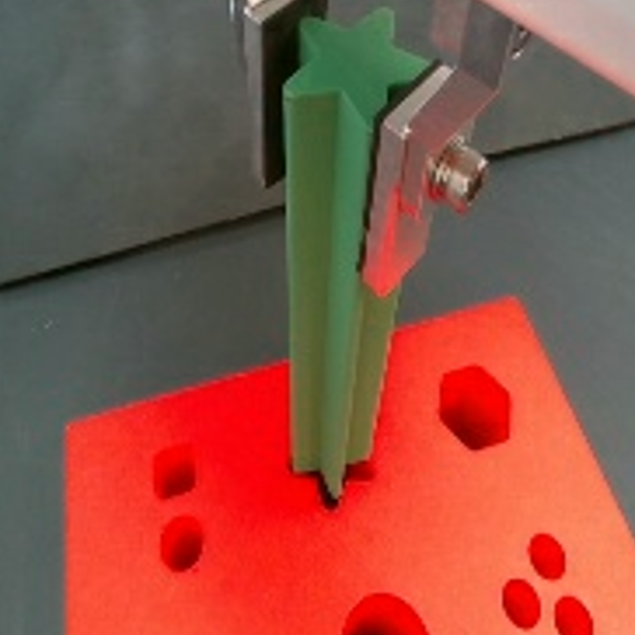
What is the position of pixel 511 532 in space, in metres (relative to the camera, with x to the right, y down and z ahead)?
(0.081, 0.067, 0.230)

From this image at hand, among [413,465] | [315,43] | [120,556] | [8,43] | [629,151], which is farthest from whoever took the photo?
[629,151]

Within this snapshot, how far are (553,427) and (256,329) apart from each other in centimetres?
17.1

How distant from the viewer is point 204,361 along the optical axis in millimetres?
325

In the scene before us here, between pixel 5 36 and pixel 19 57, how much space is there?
0.44 inches

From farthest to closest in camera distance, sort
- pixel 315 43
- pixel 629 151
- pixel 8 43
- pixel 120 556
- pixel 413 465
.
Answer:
1. pixel 629 151
2. pixel 8 43
3. pixel 413 465
4. pixel 120 556
5. pixel 315 43

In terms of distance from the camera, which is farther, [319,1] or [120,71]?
[120,71]

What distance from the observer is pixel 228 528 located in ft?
0.746

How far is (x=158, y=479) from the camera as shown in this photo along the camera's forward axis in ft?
0.796

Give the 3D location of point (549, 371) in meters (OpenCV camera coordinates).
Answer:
(0.112, 0.020, 0.268)

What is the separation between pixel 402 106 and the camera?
4.48 inches

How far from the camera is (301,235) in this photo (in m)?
0.151

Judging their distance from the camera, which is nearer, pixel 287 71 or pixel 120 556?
pixel 287 71

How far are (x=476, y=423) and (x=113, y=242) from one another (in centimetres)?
23.9

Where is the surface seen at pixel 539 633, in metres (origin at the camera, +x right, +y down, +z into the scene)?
(0.085, 0.091, 0.212)

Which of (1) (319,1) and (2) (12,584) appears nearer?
(1) (319,1)

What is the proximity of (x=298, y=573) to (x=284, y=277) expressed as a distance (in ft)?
0.553

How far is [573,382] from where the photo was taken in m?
0.325

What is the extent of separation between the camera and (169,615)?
21.0cm

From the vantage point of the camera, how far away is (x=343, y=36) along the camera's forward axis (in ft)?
0.442

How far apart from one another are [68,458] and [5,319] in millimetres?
136

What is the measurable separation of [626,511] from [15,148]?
1.257 feet

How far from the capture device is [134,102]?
34.2cm
